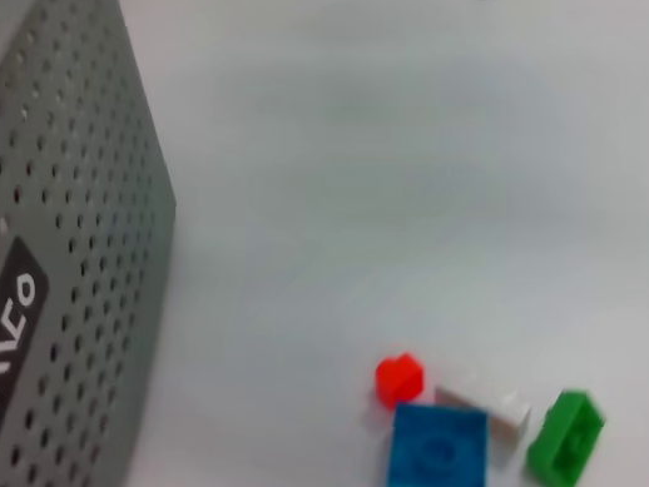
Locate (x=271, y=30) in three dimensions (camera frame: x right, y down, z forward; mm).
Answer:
(-31, -123, 441)

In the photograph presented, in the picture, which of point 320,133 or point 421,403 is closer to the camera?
point 421,403

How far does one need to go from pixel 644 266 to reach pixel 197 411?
0.183 m

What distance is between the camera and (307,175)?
0.358 meters

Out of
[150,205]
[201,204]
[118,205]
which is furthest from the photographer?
[201,204]

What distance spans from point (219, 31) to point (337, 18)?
0.069 m

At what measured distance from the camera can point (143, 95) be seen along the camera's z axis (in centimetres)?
29.7

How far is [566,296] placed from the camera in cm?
30.0

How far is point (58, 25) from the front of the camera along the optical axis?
220 millimetres

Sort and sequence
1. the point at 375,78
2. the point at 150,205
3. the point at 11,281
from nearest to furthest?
the point at 11,281
the point at 150,205
the point at 375,78

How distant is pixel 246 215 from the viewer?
1.129 feet

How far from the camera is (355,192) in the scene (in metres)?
0.348

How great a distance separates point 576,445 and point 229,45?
29.0 cm

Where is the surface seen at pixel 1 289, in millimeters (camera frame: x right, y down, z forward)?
(-78, 11, 185)

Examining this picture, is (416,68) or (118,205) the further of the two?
(416,68)

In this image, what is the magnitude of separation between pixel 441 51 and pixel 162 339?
0.719ft

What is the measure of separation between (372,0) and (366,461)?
289 millimetres

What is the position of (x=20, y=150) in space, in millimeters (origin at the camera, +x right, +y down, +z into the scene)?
(-77, -24, 195)

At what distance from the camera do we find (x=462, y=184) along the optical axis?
34.4 cm

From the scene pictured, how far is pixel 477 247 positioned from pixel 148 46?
9.25 inches

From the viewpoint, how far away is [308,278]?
317 mm

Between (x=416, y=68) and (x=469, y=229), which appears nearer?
(x=469, y=229)

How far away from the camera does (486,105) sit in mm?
379
